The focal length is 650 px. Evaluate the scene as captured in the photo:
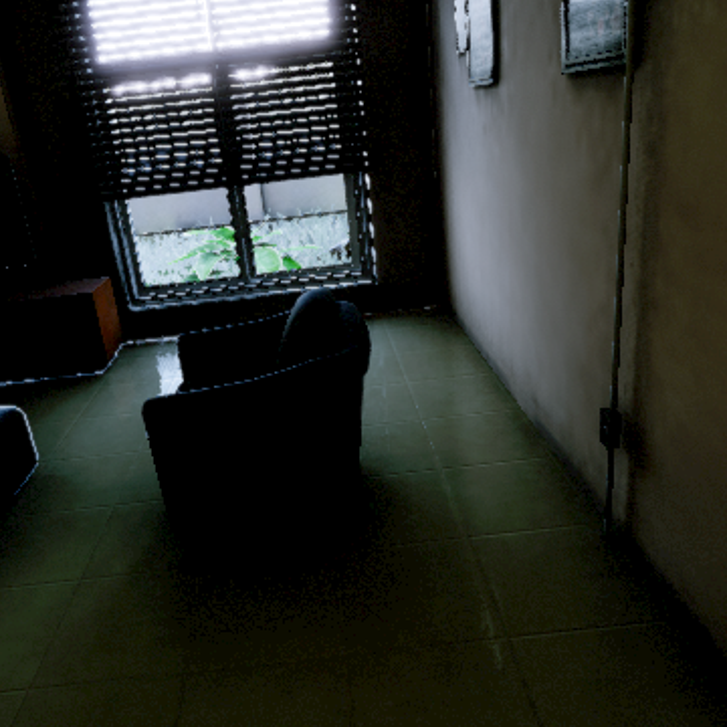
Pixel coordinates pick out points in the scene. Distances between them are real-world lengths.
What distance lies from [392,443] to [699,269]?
1.80 meters

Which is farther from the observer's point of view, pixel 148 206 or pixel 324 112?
pixel 148 206

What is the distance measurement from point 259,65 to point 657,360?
11.7ft

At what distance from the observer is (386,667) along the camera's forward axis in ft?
6.54

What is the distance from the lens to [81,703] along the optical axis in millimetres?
1929

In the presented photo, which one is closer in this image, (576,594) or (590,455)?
(576,594)

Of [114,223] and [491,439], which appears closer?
[491,439]

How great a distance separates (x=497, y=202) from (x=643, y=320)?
1.57 metres

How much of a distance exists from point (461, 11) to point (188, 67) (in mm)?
1897

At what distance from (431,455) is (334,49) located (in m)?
2.96

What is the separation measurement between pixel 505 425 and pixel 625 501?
1.00 meters

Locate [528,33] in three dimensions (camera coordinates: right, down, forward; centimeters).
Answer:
(68, -139, 271)

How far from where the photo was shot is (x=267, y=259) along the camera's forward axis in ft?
22.0

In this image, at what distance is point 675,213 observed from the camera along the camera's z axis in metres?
1.81

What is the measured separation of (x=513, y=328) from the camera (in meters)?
3.45

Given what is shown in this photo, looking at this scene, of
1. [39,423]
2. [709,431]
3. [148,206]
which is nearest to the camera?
[709,431]

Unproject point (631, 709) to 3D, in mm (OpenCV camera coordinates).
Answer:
(708, 922, 1821)

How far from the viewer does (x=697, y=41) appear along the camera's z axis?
63.6 inches

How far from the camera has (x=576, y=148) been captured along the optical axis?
7.83 feet

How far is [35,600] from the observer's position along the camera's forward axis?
7.74 ft

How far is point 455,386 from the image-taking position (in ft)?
12.5

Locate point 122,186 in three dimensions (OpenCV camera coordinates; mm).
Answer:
(-1788, -1310, 4605)

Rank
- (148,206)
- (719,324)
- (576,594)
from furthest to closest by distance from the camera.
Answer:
(148,206) > (576,594) > (719,324)
